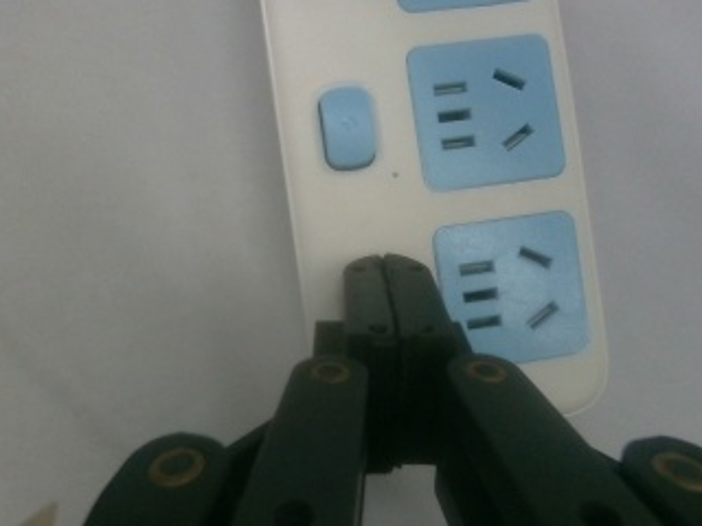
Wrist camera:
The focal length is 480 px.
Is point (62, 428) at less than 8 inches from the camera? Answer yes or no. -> yes
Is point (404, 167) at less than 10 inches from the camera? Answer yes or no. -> yes
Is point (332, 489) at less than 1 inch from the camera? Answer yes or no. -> no
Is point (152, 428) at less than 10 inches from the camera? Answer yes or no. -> yes
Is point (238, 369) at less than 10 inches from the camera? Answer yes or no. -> yes
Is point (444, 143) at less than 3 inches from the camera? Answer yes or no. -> no
